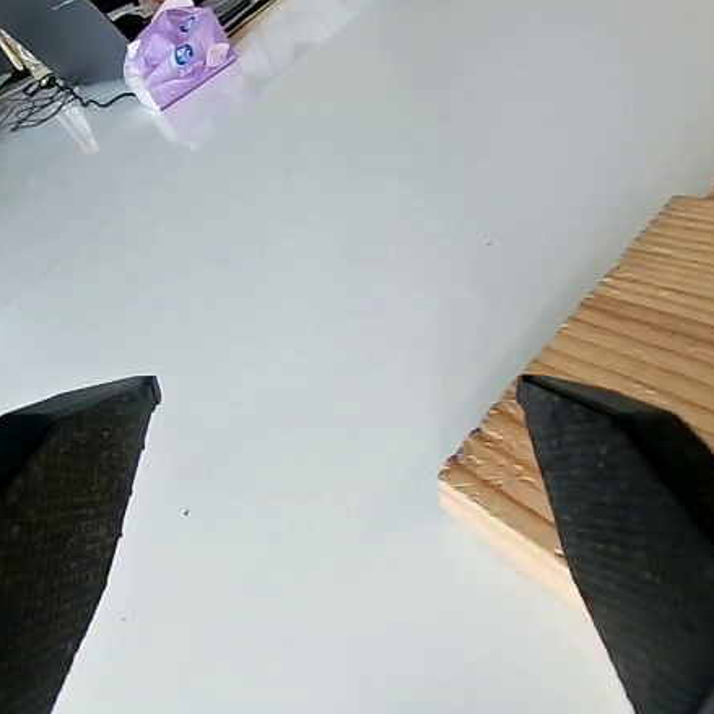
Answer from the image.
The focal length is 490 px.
Prompt: For the grey laptop at (56,10) and the purple tissue pack at (182,47), which is farther from the camera?
Response: the grey laptop

Prompt: Longest side of the purple tissue pack at (182,47) — how long?
Response: approx. 12.8 centimetres

